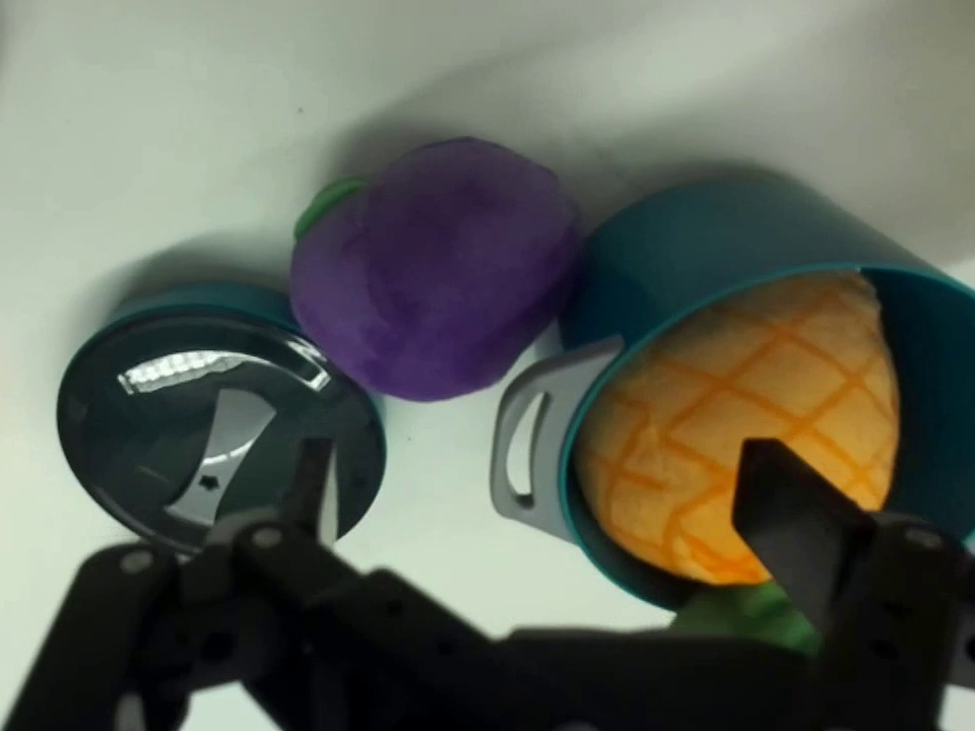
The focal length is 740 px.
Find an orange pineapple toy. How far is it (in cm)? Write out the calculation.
Position in the image: (772, 363)
Opposite edges: (602, 528), (886, 346)
Size in the image = sqrt((886 - 602)**2 + (528 - 346)**2) = 337 px
Physical size ~ 8.1 cm
Distance = focal length * physical size / size in the image = 740 * 8.1 / 337 = 17.8 cm
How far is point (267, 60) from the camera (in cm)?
21.4
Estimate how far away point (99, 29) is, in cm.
21.1
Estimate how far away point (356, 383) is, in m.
0.23
